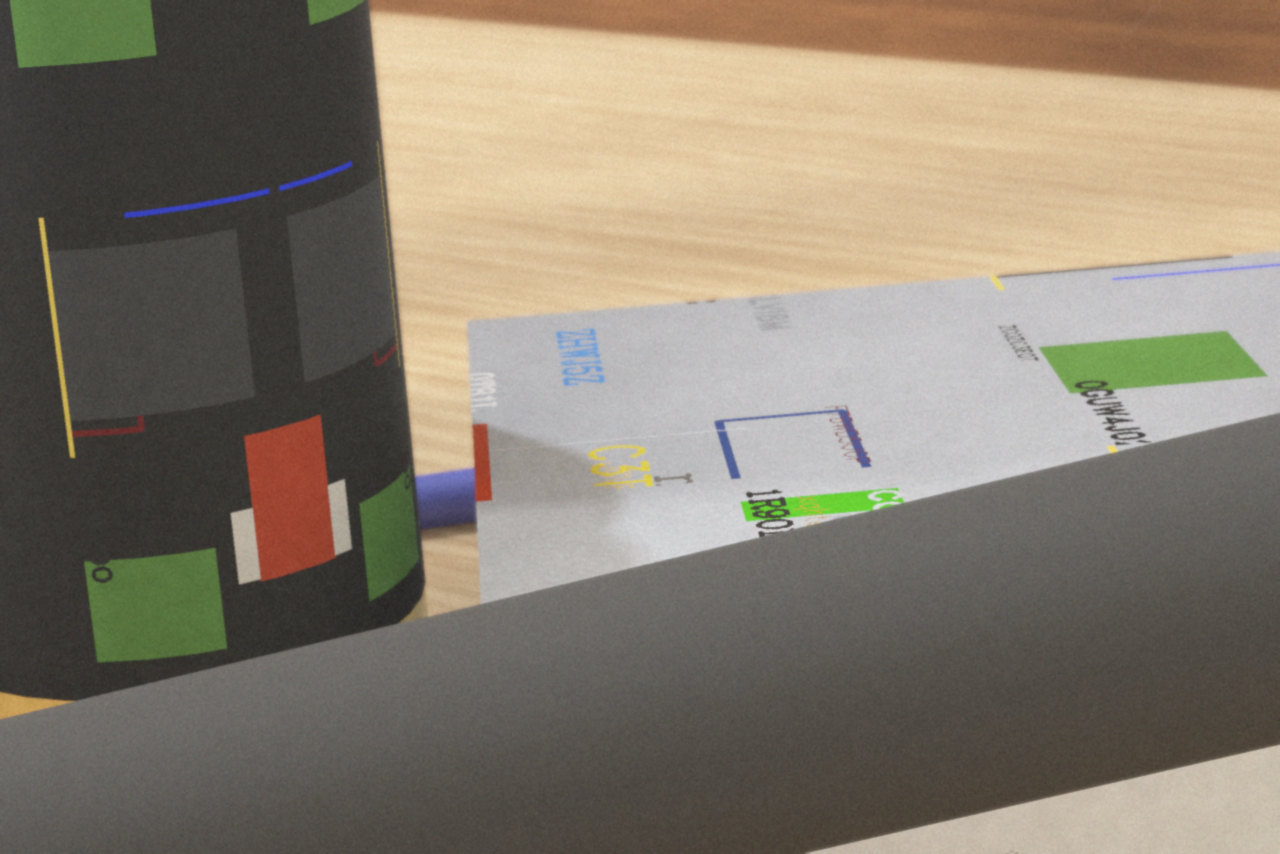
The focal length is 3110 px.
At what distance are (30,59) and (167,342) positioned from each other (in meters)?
0.03

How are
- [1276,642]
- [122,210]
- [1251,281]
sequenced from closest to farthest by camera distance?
1. [1276,642]
2. [122,210]
3. [1251,281]

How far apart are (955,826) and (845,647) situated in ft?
0.25

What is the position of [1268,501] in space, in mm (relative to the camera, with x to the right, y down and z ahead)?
(41, 5, 201)

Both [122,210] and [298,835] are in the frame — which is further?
[122,210]

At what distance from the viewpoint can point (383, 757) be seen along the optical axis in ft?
0.67

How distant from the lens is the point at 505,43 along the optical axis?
744 millimetres

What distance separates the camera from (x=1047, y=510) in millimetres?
205

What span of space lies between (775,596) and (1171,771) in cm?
8.2

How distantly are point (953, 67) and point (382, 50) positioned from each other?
0.484 feet

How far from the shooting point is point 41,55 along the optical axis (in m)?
0.30

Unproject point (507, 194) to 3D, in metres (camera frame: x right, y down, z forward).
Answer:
(-0.025, -0.044, 0.593)

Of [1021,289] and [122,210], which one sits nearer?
[122,210]

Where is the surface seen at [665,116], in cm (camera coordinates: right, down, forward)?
(0.5, -6.5, 65.1)

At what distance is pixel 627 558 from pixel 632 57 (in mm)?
429

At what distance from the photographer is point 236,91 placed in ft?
1.01

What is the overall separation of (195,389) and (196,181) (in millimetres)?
21

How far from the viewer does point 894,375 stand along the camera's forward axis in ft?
1.15

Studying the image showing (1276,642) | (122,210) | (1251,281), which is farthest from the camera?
(1251,281)

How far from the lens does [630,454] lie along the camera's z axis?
1.079 feet

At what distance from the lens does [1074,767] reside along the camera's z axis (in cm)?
20.5

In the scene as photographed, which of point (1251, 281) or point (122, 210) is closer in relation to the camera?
point (122, 210)

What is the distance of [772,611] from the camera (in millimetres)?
204
